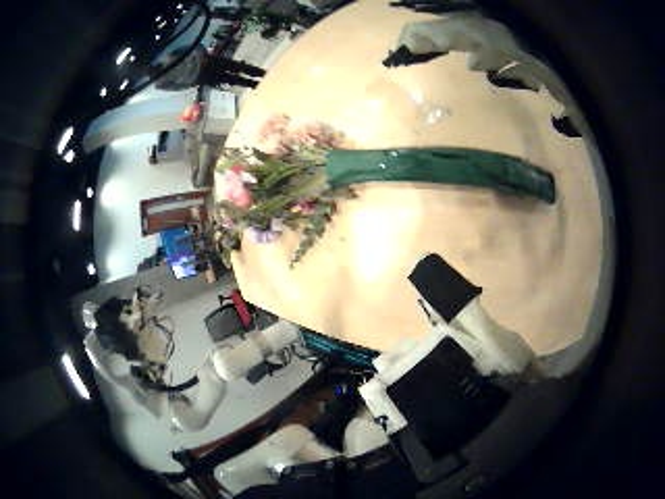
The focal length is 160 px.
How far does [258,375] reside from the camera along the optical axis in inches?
45.52

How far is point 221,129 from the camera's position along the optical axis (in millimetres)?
1927

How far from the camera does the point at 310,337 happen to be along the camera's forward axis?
1.682 feet

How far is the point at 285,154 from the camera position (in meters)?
0.197

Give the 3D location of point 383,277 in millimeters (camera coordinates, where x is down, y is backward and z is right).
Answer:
(48, -226, 85)

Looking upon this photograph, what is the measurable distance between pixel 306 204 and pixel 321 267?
0.127 m

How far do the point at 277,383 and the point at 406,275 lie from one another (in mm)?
2007

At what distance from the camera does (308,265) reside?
33.6 centimetres

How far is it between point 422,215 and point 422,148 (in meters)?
0.080

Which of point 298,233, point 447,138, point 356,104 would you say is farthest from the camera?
point 298,233

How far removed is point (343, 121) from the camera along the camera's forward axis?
0.663 feet

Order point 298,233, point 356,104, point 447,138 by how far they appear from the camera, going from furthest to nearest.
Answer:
point 298,233 → point 356,104 → point 447,138

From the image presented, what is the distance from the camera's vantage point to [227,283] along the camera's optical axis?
2.539 m

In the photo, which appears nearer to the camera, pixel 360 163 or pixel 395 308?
pixel 360 163

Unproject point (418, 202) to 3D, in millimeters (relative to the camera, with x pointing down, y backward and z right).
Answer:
(-52, -170, 111)

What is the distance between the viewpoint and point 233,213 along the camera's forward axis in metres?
0.225

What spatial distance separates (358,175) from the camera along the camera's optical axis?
0.557ft

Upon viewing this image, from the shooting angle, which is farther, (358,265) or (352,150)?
(358,265)

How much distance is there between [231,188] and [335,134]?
0.179 meters

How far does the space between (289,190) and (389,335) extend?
0.956ft

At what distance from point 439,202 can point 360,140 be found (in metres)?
0.137

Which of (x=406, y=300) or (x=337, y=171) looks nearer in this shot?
(x=337, y=171)

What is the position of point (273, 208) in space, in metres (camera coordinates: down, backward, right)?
(-0.058, -0.235, -0.085)
